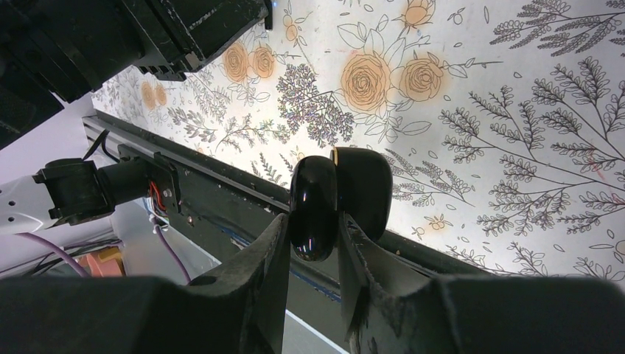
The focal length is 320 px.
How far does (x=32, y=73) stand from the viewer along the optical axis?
160 millimetres

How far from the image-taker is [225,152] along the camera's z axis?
14.38 inches

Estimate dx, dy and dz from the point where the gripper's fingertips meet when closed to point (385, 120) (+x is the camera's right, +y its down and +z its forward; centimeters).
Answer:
(4.9, -6.0, 7.4)

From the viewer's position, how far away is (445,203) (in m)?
0.21

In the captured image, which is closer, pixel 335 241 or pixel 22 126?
pixel 335 241

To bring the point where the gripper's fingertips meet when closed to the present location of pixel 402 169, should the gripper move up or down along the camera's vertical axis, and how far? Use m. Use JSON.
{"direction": "up", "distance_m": 0.026}

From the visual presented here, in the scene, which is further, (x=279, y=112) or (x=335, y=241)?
(x=279, y=112)

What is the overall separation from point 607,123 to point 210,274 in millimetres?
185

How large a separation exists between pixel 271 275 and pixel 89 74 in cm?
17.0

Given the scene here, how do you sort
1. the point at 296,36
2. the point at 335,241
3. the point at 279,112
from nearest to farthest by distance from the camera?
the point at 335,241 → the point at 296,36 → the point at 279,112

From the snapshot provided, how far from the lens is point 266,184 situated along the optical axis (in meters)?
0.34

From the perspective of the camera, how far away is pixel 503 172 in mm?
184

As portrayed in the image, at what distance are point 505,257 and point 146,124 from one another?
0.49m

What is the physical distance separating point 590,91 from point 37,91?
277mm

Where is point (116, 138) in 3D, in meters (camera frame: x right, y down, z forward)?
(-0.354, -0.076, 0.564)

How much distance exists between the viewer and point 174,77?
21.4 cm

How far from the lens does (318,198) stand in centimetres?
13.3

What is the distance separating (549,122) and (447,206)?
0.248ft

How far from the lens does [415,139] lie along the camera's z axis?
213 mm

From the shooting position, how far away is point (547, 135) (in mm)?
165

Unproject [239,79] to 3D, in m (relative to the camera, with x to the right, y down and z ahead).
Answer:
(-0.075, -0.099, 0.312)

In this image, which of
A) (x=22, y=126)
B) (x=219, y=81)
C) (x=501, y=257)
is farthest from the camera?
(x=219, y=81)

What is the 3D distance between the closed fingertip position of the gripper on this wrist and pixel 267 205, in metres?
0.20

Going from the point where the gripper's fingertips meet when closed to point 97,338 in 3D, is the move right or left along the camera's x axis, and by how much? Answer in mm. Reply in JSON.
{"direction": "left", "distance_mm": 20}

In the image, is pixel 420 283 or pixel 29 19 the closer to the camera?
pixel 420 283

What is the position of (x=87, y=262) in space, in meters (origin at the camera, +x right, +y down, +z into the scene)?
(-0.587, 0.212, 0.811)

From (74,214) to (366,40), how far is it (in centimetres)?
42.8
